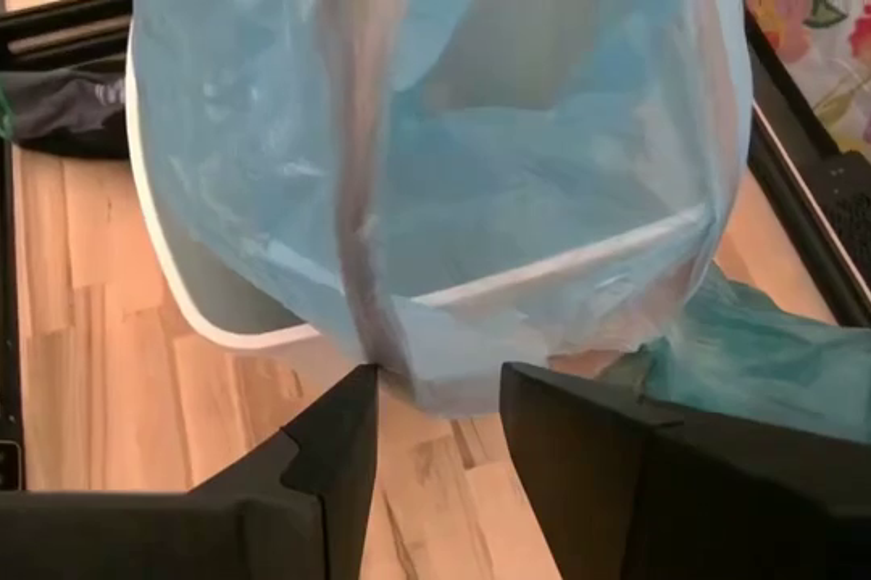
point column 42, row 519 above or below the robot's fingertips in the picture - Below.
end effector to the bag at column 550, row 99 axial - 149 millimetres.
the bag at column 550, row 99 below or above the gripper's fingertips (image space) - Above.
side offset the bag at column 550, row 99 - Right by 60 millimetres.
